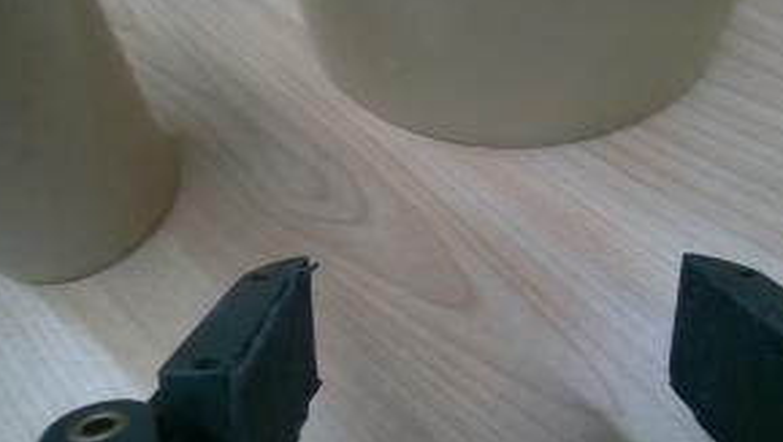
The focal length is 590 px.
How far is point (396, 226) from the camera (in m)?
0.149
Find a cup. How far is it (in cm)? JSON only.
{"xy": [510, 36], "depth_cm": 13.0}
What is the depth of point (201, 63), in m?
0.187
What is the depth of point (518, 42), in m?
0.131
